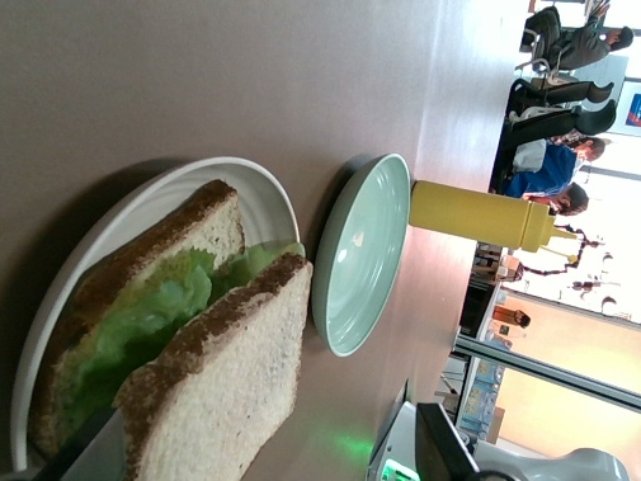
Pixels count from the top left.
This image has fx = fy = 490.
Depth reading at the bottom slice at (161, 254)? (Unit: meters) 0.22 m
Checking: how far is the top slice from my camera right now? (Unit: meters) 0.21 m
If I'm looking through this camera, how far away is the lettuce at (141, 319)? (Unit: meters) 0.20 m
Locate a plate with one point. (264, 193)
